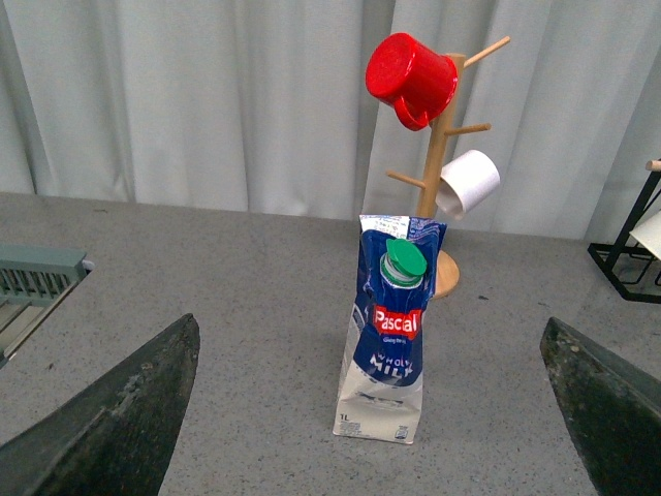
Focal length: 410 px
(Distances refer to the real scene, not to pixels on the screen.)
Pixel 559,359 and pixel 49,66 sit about 30.1 inches from each other.
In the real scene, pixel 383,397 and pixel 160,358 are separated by 10.5 inches, point to point.
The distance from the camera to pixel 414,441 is 14.9 inches.
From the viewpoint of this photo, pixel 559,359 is 3.6 inches away.
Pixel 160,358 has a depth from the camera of 3.2 inches.
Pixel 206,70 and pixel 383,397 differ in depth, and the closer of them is pixel 383,397.
